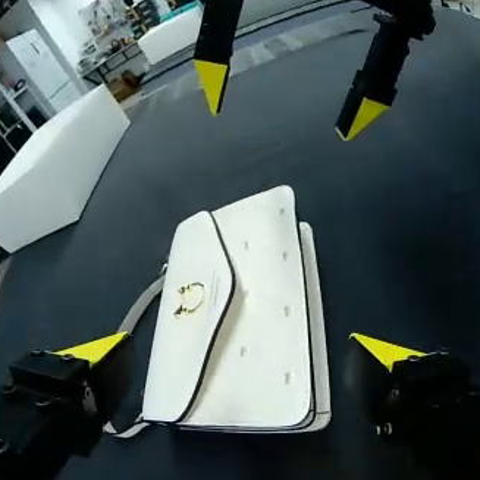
1. Width across the bag at (240,307), please. (Unit: inches) Use a full sentence.
The span of the bag at (240,307) from edge to edge is 5 inches.
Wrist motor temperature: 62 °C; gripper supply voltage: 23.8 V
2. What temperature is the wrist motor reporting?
The wrist motor is reporting 62 °C.
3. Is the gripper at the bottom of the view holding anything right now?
No, its yellow-tipped fingers are open and not gripping anything.
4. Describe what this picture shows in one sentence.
A white handbag with a gold emblem lies on a dark surface, with black grippers with yellow tips at the top and bottom of the view and a cluttered room in the background.
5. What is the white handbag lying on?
On a dark, flat surface
